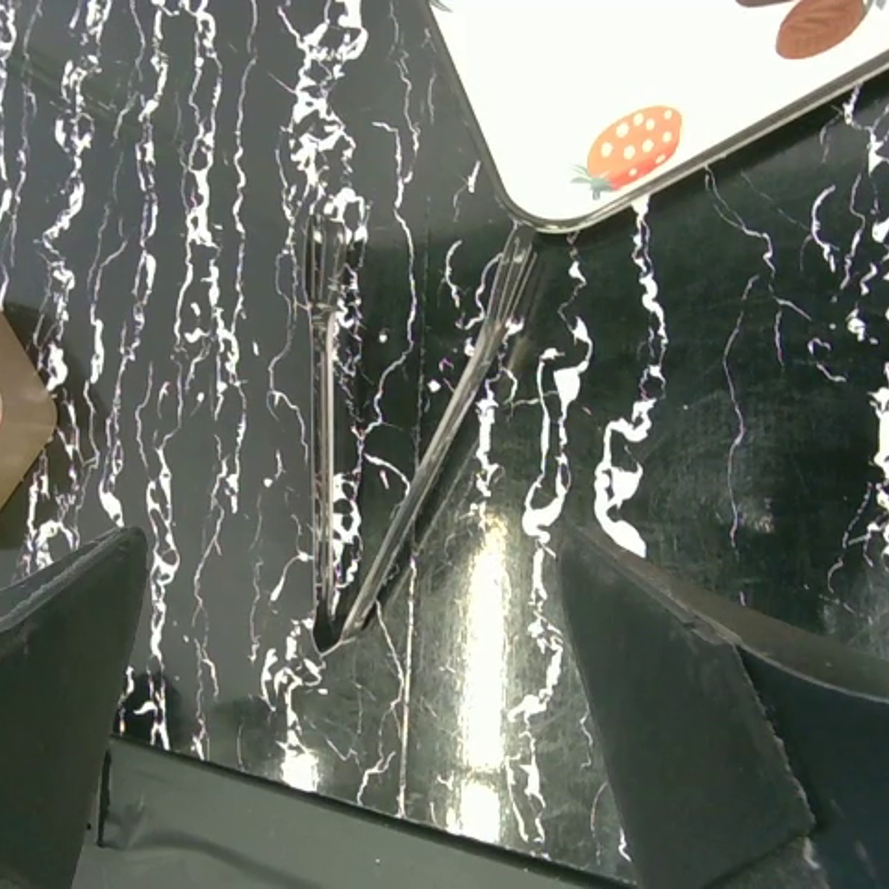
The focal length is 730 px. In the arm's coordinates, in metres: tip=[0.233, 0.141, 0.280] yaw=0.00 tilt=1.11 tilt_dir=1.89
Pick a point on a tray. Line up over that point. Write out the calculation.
Tray: at (599, 100)
Where the gripper would land: (631, 553)
Offset right in the picture ≈ 0.001 m
Offset up in the picture ≈ 0.247 m
Picture right, in the arm's axes = (cos(yaw), sin(yaw)) = (cos(0.00), sin(0.00)) = (1.000, 0.000)
Picture up, in the arm's axes = (-sin(yaw), cos(yaw)) = (0.000, 1.000)
Move = offset right × picture right + offset up × picture up = 0.001 × (1.000, 0.000) + 0.247 × (0.000, 1.000) = (0.001, 0.247) m
Target = tip + move = (0.233, 0.141) + (0.001, 0.247) = (0.234, 0.388) m
Distance to move = √(0.001² + 0.247²) = 0.247 m
Lined up before moving (within 0.02 m)? 0.247 ≥ 0.02, so no
